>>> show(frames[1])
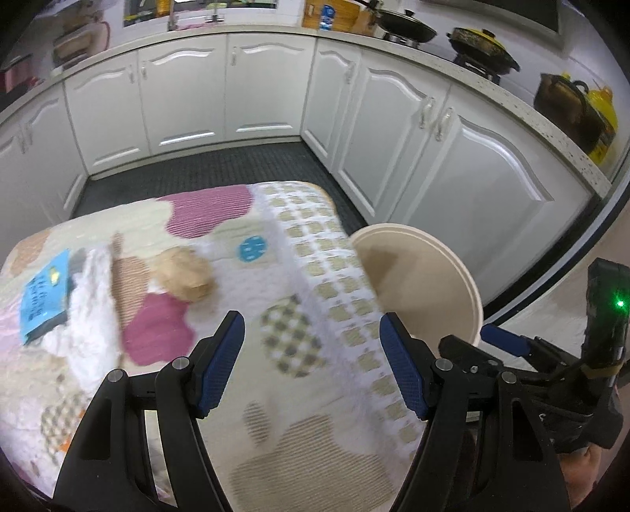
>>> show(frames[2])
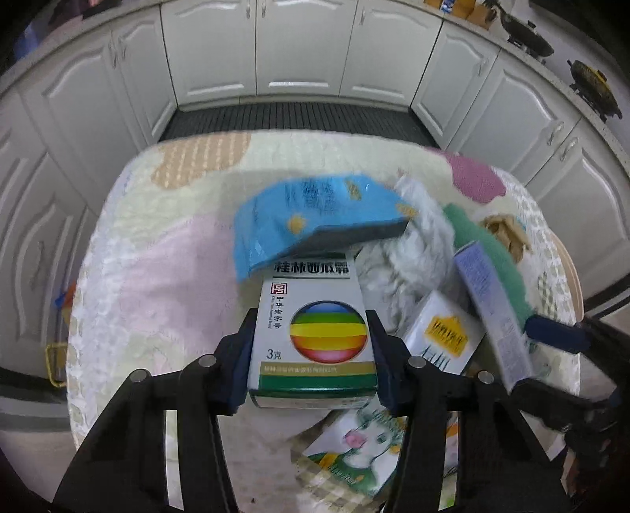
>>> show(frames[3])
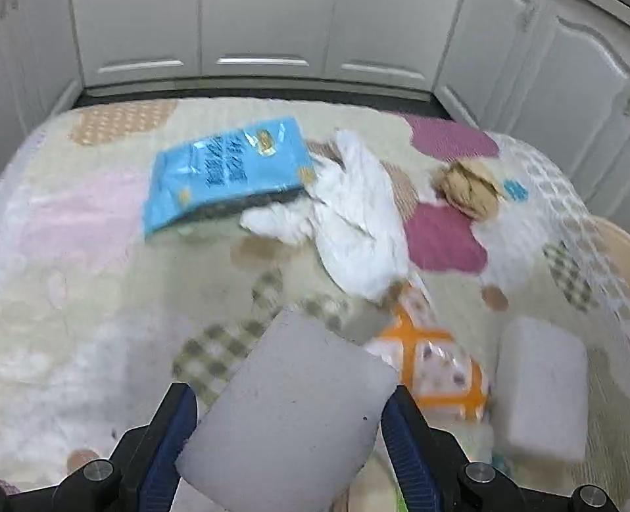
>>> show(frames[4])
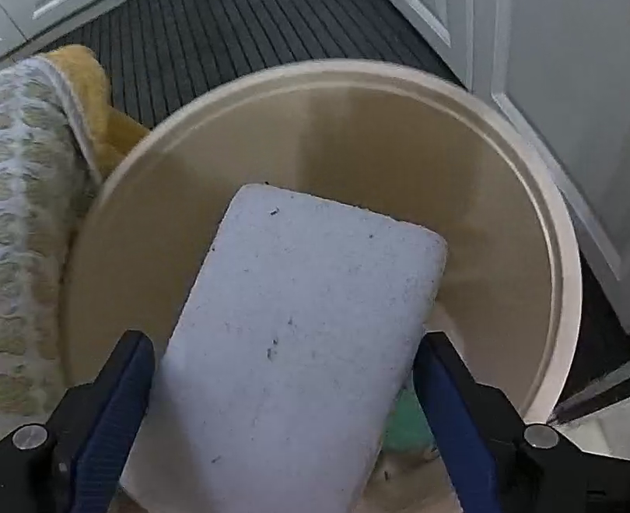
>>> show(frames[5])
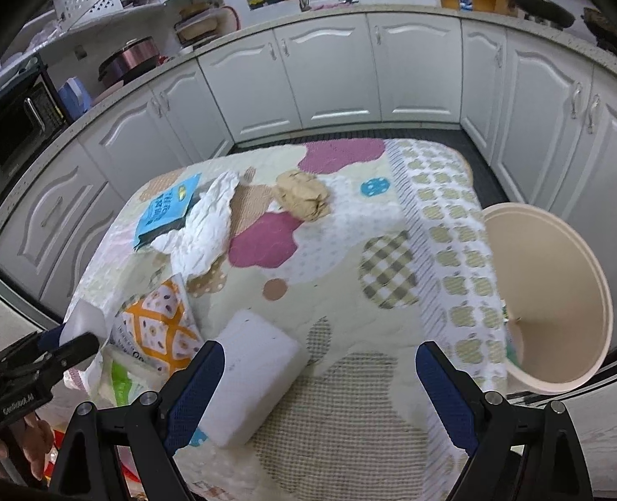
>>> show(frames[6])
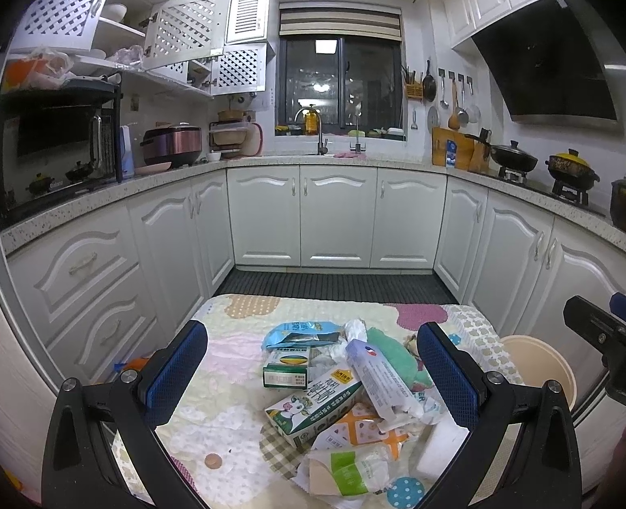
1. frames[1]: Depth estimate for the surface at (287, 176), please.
Its depth is about 119.0 centimeters.
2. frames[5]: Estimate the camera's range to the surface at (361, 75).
Approximately 108.6 centimeters.
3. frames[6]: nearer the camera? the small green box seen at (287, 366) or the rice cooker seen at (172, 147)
The closer one is the small green box.
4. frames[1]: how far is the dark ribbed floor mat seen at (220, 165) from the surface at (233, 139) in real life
Looks like 21.2 centimeters.
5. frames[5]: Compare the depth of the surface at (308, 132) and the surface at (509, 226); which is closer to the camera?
The surface at (509, 226) is in front.
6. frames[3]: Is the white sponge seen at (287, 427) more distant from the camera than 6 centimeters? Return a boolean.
True
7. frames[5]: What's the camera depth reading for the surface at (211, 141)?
Roughly 128.8 centimeters from the viewpoint.
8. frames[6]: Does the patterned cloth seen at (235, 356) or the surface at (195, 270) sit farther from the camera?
I'd go with the surface at (195, 270).
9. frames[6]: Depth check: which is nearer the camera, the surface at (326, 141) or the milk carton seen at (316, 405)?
The milk carton seen at (316, 405) sits closer.
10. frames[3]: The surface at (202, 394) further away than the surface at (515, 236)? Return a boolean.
False
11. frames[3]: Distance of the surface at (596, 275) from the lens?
30.4 centimeters, roughly.
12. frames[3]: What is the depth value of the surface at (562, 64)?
Estimated at 83.3 centimeters.
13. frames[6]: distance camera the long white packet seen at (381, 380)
Close to 23.8 centimeters.
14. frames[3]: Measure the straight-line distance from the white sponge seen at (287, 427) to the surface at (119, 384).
Roughly 13.6 centimeters in a straight line.
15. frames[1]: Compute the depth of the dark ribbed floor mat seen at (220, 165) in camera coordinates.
Its depth is about 117.7 centimeters.
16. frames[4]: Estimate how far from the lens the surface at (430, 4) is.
Looks like 70.3 centimeters.
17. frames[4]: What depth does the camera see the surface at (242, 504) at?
That's 9.5 centimeters.
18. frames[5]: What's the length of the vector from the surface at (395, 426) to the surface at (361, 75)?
The distance is about 142.0 centimeters.
